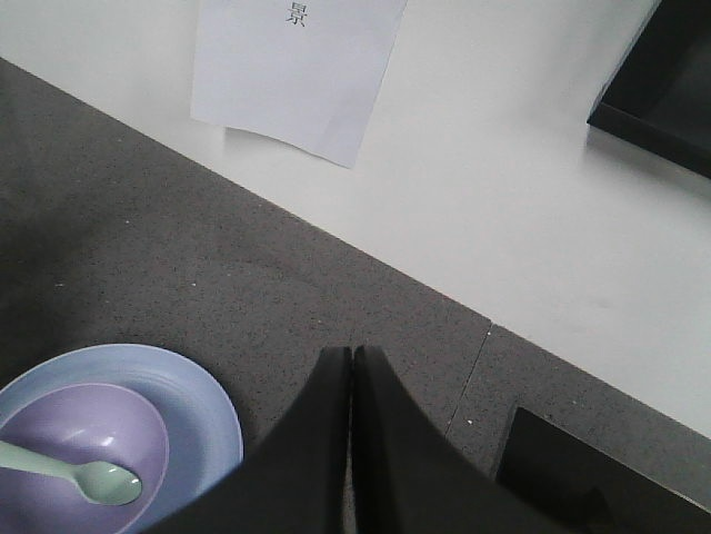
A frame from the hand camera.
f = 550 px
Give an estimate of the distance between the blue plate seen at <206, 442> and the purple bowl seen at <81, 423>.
about 11.2 cm
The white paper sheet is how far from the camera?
about 61.0 cm
